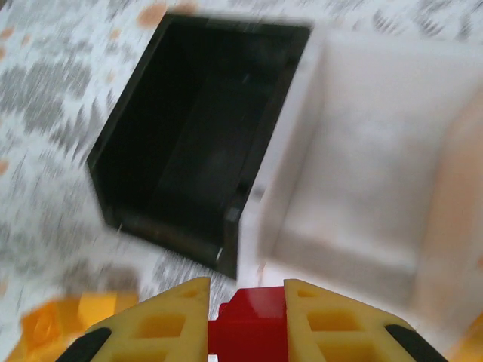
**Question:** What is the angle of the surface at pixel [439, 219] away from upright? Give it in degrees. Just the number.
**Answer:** 1

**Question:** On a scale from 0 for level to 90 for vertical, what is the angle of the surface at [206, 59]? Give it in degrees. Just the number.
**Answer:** 89

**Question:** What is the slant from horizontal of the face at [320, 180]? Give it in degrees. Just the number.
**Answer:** 2

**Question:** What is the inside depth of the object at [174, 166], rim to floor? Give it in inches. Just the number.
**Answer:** 3.0

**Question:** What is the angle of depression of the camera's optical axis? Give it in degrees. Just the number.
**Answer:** 67

